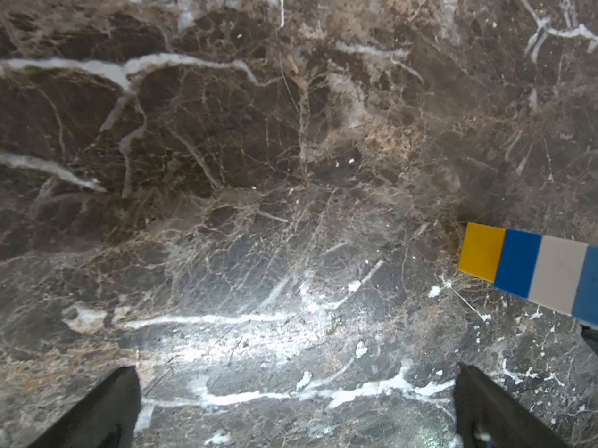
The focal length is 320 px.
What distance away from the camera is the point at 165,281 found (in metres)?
0.153

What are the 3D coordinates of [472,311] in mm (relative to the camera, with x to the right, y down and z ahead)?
(125, 58, 233)

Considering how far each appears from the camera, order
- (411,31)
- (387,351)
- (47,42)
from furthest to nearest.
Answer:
1. (387,351)
2. (411,31)
3. (47,42)

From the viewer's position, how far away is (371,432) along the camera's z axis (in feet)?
0.707

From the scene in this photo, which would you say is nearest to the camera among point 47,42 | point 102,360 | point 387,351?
point 47,42

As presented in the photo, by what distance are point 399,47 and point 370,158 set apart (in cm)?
6.3

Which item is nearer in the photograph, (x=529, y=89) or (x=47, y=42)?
(x=47, y=42)

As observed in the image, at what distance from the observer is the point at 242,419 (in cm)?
18.0

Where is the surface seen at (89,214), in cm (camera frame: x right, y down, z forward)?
(-9.1, -0.4, 13.7)

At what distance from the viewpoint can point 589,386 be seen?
0.306 m

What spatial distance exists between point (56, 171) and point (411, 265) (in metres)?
0.195

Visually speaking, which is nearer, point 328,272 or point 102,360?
point 102,360

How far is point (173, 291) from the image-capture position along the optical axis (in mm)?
155

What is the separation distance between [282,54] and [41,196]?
0.124 metres

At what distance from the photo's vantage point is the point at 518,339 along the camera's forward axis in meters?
0.257

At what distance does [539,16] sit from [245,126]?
223mm

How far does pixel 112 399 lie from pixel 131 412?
0.014m

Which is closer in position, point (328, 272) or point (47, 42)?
point (47, 42)

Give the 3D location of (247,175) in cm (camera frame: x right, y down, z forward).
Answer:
(-2.6, -2.3, 15.9)

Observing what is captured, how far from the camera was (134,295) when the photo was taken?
14.9 cm

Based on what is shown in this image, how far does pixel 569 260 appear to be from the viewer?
150mm

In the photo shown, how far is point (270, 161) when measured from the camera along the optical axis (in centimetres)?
16.3

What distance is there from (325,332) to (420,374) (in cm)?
8.5
